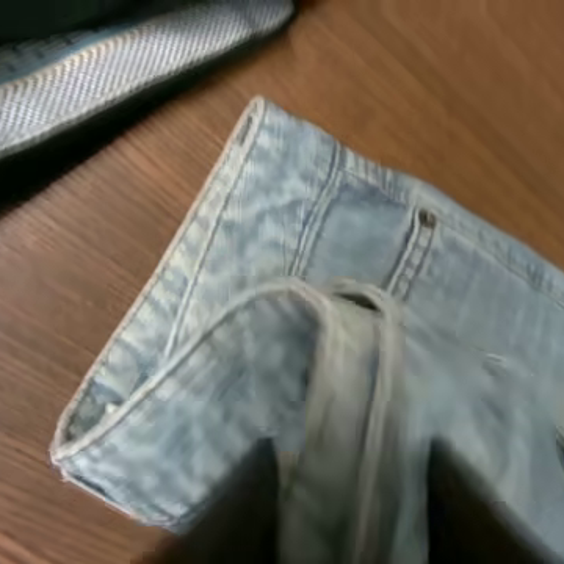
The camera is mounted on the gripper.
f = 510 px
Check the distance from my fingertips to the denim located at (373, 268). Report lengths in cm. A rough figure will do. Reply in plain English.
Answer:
Measured at the fingertips, my distance to the denim located at (373, 268) is 15 cm.
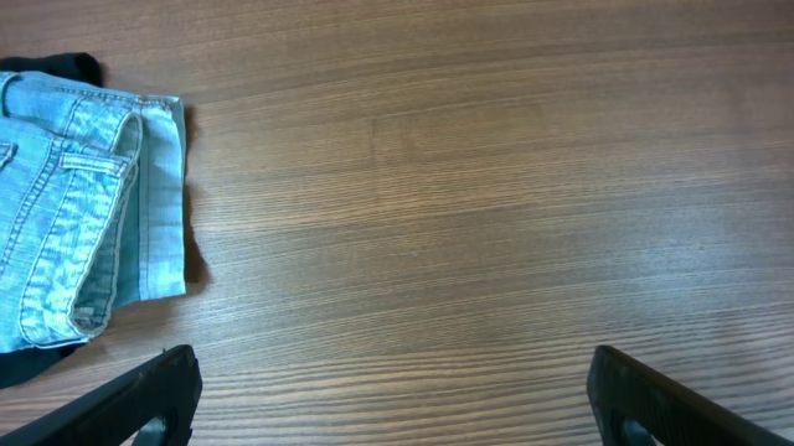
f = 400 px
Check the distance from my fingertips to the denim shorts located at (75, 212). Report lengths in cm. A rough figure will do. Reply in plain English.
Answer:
Measured at the fingertips, my distance to the denim shorts located at (75, 212) is 32 cm.
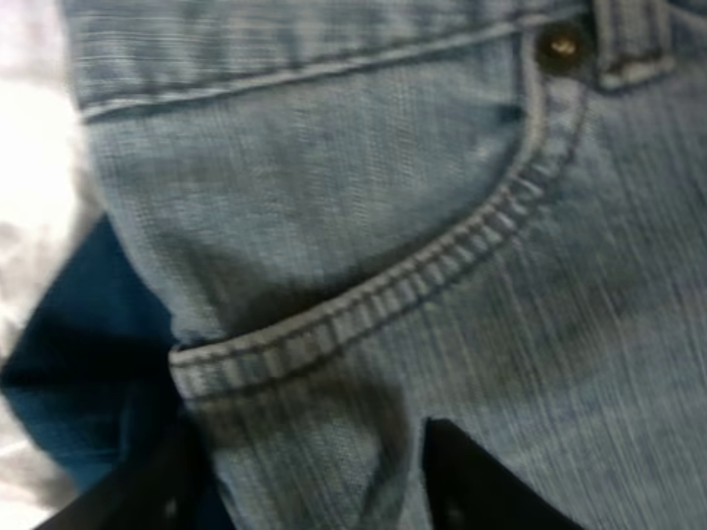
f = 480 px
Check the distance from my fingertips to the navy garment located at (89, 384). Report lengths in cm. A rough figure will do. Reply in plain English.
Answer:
Measured at the fingertips, my distance to the navy garment located at (89, 384) is 5 cm.
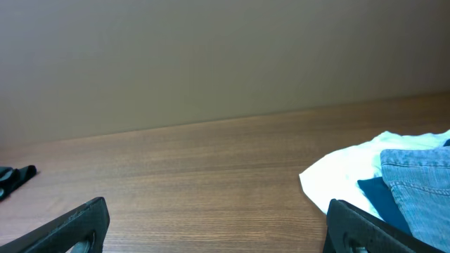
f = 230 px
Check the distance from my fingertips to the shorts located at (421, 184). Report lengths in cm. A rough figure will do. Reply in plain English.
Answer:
Measured at the fingertips, my distance to the shorts located at (421, 184) is 32 cm.
